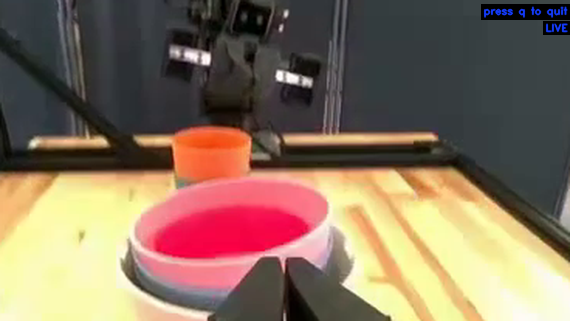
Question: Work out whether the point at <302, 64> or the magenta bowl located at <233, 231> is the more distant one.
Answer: the point at <302, 64>

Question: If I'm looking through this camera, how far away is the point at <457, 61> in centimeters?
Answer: ~160.1 cm

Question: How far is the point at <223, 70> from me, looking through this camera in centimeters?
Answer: ~56.2 cm

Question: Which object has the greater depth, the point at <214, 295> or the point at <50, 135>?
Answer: the point at <50, 135>

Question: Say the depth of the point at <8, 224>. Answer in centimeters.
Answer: ~58.9 cm

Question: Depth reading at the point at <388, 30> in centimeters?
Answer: ~155.8 cm

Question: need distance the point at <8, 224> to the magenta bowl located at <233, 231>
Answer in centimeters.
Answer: ~33.7 cm

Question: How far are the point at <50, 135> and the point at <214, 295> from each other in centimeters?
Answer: ~131.7 cm

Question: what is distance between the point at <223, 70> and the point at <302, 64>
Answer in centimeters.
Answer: ~9.6 cm

